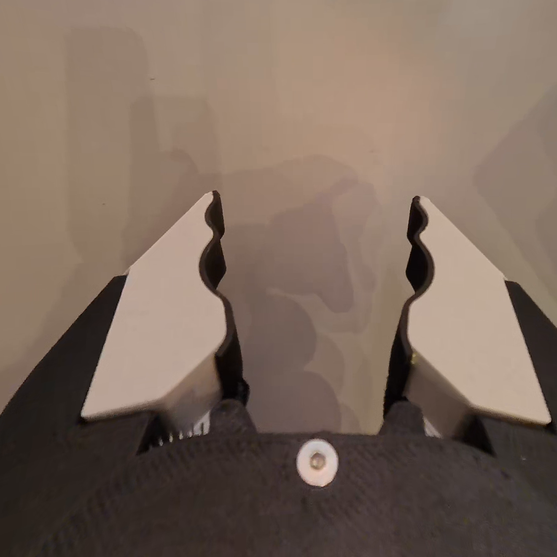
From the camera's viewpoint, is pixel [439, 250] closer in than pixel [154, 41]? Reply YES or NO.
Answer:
YES.
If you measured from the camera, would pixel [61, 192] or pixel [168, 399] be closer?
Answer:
Going with pixel [168, 399].
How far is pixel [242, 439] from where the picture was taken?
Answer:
About 0.057 meters from the camera.
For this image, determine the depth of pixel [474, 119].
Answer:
Maybe 0.178 meters.
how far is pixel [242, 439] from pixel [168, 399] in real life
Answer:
Straight line: 0.018 meters.
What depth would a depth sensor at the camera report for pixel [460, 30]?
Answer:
Close to 0.190 meters.
